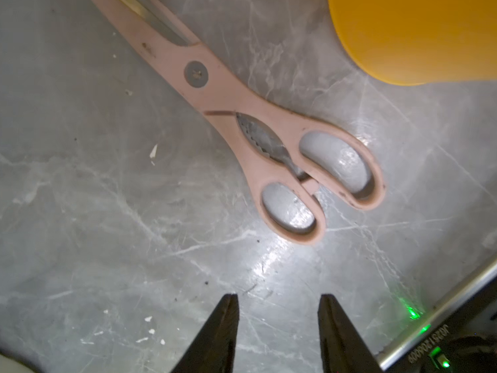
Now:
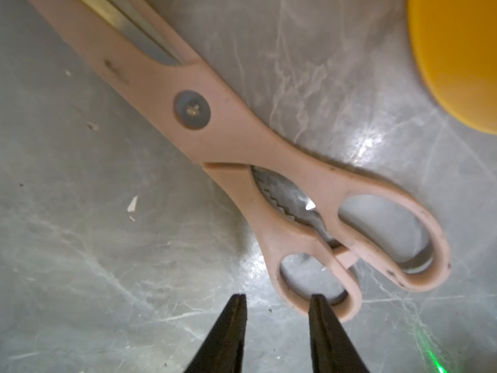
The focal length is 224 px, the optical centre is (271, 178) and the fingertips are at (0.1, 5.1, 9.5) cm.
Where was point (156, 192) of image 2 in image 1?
[170, 141]
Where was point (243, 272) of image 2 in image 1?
[235, 206]
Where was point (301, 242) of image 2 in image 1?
[275, 172]
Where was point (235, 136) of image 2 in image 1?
[225, 92]
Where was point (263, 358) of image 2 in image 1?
[256, 289]
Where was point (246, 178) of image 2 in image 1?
[233, 122]
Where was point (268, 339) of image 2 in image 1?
[259, 269]
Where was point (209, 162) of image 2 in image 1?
[208, 111]
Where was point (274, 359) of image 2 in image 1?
[265, 290]
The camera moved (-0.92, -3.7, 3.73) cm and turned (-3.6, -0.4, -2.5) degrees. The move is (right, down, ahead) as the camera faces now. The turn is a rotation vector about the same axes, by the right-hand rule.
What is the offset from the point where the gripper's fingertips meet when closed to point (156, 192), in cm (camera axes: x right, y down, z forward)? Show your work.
In image 1: (170, 141)
Lens distortion: small
Corrected for the turn = (170, 141) rotated by (3.6, 0.4, 2.5) degrees = (173, 122)
Parallax in y = 122 - 192 = -70 px
Pixels from centre = 122 - 178 = -56 px
Depth = (focal length × move down - pixels from centre × move ahead) / parallax = (224 × (-3.7) - (-56) × 3.73) / (-70) = (-828.8 - (-208.88)) / (-70) = -619.92 / (-70) = 8.9 cm
Right of the camera = (x - centre x) × depth / focal length = (156 - 271) × 8.9 / 224 = -4.6 cm
Down from the camera = (y - centre y) × depth / focal length = (192 - 178) × 8.9 / 224 = 0.6 cm
Offset = (right, down, depth) - fingertips = (-4.6, 0.6, 8.9) - (0.1, 5.1, 9.5) = (-4.7, -4.5, -0.6) cm
Between the fingers? no
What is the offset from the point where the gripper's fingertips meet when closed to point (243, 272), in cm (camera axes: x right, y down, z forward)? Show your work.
In image 1: (235, 206)
Lens distortion: small
Corrected for the turn = (235, 206) rotated by (3.6, 0.4, 2.5) degrees = (236, 190)
Parallax in y = 190 - 272 = -82 px
Pixels from centre = 190 - 178 = 12 px
Depth = (focal length × move down - pixels from centre × move ahead) / parallax = (224 × (-3.7) - 12 × 3.73) / (-82) = (-828.8 - 44.76) / (-82) = -873.56 / (-82) = 10.7 cm
Right of the camera ≈ -1.3 cm
Down from the camera ≈ 4.2 cm
Offset = (right, down, depth) - fingertips = (-1.3, 4.2, 10.7) - (0.1, 5.1, 9.5) = (-1.4, -0.9, 1.2) cm
Between the fingers? maybe
